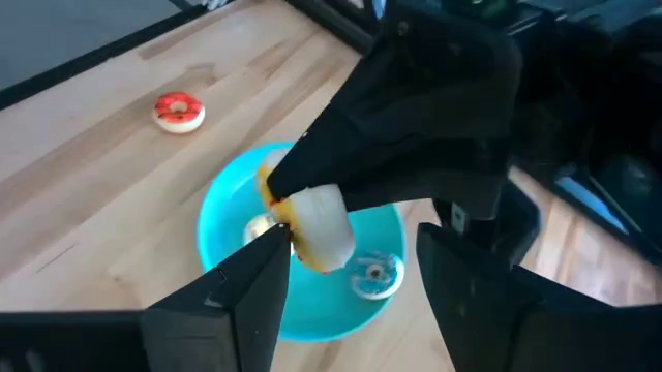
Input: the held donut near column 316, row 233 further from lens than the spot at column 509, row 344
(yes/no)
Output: yes
